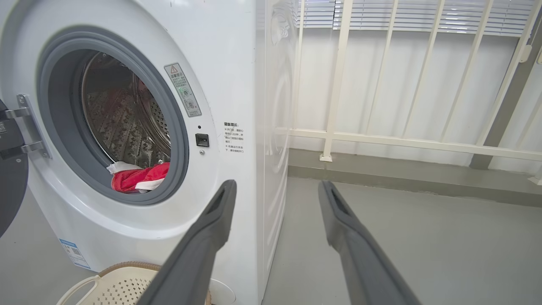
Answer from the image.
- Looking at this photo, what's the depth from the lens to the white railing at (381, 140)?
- 43.4 in.
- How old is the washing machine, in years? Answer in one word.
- Unknown
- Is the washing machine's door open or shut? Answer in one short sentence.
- The washing machine's door is open.
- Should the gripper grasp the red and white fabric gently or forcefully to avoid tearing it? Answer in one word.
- Gently
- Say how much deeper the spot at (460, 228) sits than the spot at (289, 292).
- 9.8 in.
